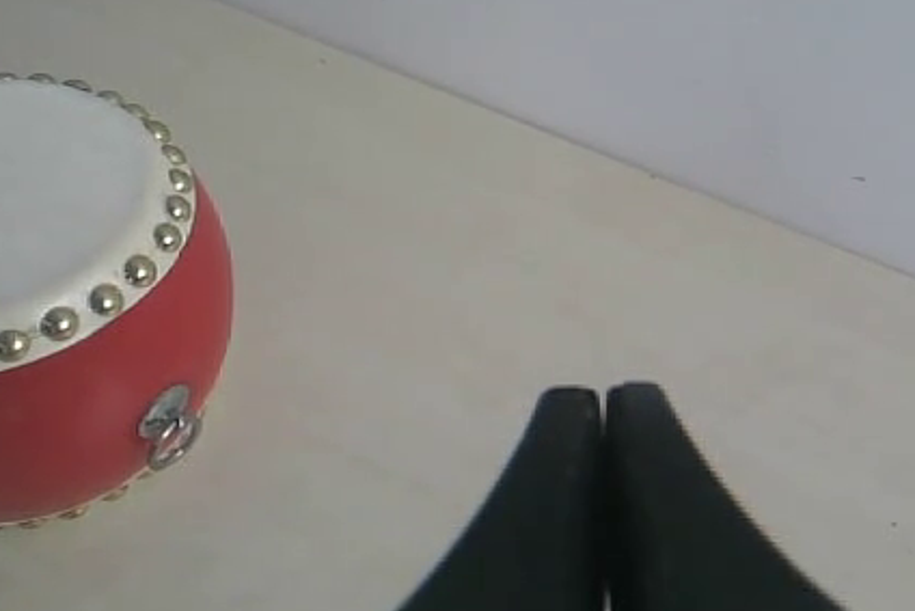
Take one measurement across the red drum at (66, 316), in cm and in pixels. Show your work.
Actual size ≈ 14.5 cm
Edge pixels: (66, 80), (66, 517)
Size in the image = 517 - 80 = 437 px
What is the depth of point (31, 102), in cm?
35.4
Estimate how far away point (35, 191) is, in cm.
33.0
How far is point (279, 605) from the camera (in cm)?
35.9
